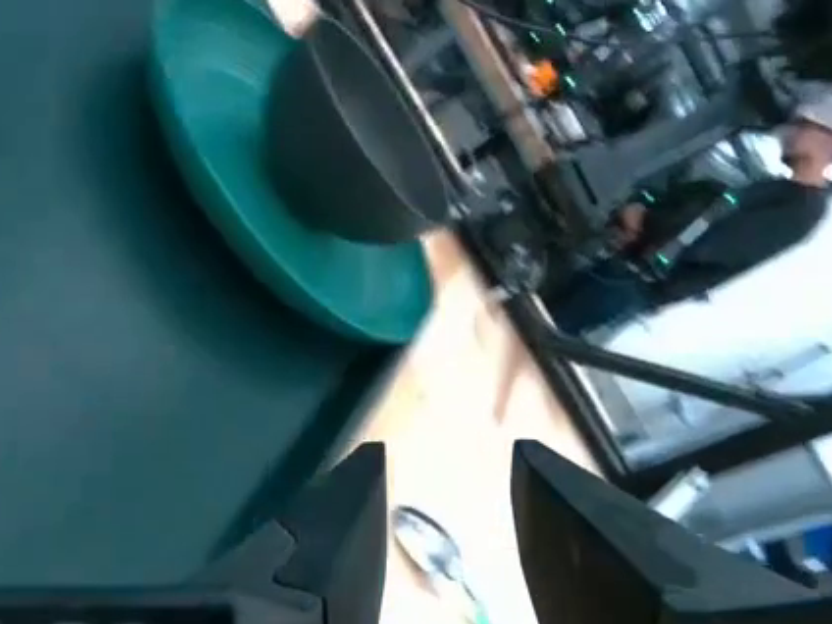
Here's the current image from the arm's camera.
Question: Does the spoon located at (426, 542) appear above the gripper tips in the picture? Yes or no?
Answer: No

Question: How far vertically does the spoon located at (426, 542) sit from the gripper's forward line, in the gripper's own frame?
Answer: Down 7.2 inches

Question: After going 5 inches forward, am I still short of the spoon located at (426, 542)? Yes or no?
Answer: Yes

